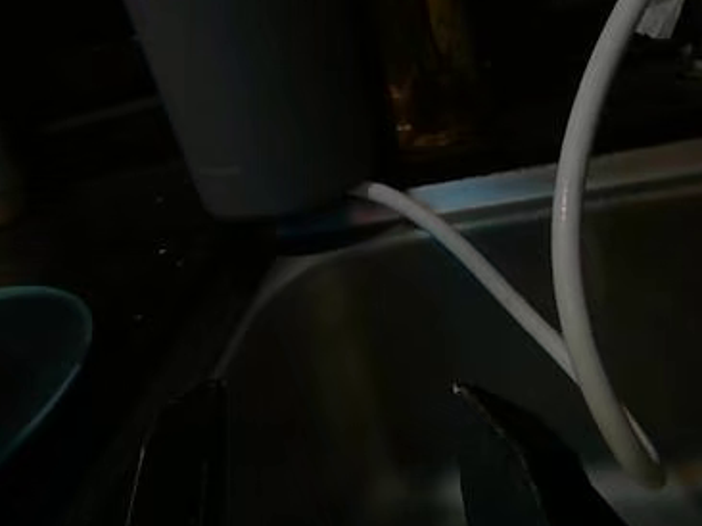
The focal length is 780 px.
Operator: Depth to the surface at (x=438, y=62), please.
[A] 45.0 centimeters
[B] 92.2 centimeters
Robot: A
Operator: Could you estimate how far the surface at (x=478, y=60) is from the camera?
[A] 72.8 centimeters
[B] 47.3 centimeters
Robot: B
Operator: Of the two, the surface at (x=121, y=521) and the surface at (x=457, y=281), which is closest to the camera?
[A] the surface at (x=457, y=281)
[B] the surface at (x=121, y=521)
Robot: B
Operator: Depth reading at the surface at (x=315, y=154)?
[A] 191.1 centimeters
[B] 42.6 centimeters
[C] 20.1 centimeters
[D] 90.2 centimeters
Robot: B
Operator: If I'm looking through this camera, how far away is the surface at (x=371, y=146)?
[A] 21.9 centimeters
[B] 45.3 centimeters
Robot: B
